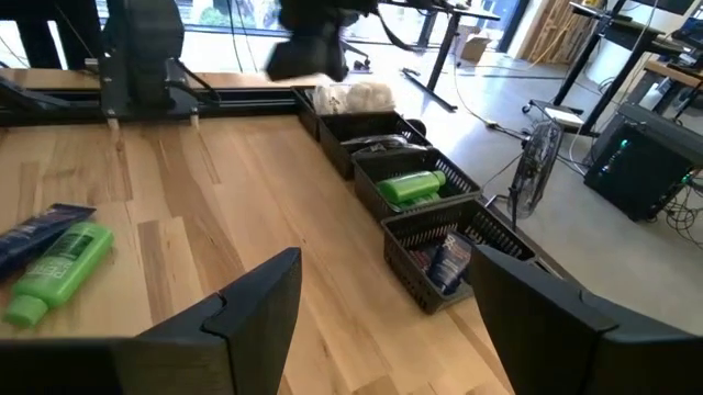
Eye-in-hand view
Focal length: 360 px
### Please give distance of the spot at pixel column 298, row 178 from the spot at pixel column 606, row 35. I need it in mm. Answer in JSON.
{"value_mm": 3278}

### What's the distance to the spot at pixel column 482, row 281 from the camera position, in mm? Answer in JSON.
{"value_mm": 98}

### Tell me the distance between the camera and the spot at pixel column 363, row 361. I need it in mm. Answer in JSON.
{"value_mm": 319}

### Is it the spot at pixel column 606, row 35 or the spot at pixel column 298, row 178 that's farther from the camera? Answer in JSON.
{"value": "spot at pixel column 606, row 35"}

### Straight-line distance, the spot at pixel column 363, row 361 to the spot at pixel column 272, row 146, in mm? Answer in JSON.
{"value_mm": 355}

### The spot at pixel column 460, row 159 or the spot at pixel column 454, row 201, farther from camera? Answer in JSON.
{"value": "spot at pixel column 460, row 159"}

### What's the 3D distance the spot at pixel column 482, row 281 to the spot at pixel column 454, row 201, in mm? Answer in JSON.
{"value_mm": 362}

